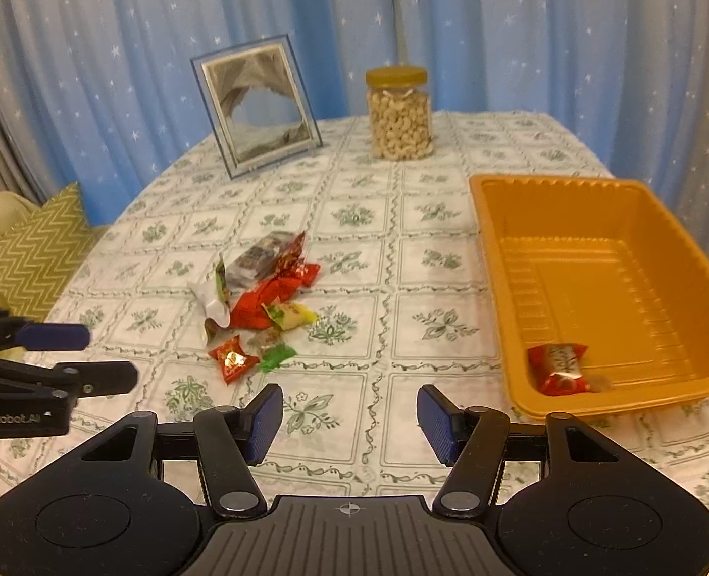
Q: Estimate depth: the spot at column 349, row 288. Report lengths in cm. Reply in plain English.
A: Looking through the camera, the spot at column 349, row 288 is about 36 cm away.
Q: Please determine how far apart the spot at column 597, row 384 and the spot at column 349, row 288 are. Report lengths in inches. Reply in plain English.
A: Between the spot at column 597, row 384 and the spot at column 349, row 288, the distance is 9 in.
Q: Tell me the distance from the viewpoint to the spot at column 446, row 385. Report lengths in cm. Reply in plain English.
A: In this image, the depth of the spot at column 446, row 385 is roughly 26 cm.
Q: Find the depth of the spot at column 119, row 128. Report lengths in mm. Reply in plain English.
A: The range from the camera to the spot at column 119, row 128 is 859 mm.
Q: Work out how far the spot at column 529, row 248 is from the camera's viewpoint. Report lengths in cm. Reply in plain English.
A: The distance between the lens and the spot at column 529, row 248 is 36 cm.
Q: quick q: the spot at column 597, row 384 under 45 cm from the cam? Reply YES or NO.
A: YES
